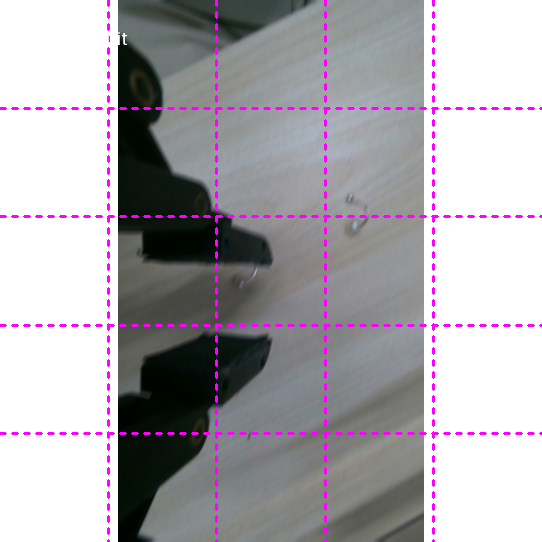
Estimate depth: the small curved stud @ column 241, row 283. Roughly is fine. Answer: The depth is 12 centimeters.
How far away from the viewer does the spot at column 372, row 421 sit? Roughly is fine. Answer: Around 12 centimeters.
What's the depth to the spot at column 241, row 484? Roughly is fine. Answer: It's about 12 centimeters away.
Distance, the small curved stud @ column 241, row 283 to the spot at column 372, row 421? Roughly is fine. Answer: ~8 centimeters
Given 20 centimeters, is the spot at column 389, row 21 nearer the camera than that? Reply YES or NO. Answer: YES
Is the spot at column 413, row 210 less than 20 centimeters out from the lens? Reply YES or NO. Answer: YES
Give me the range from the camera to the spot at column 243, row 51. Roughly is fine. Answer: It's roughly 12 centimeters from the lens.
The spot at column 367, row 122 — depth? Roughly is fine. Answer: The depth is 12 centimeters.
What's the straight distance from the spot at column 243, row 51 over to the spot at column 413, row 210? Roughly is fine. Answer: I get 10 centimeters.
